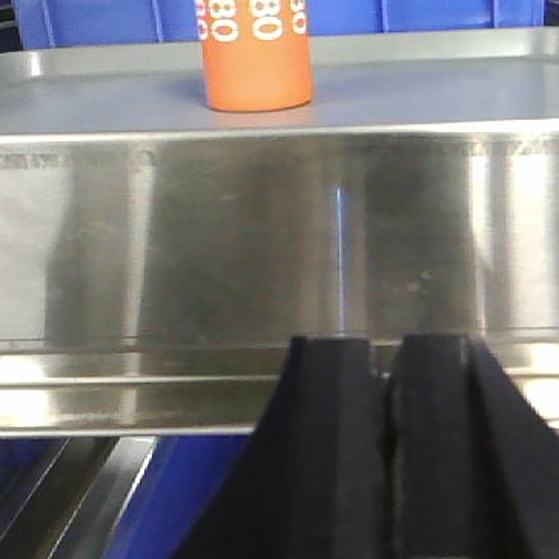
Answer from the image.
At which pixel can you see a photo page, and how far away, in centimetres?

no photo page in this image

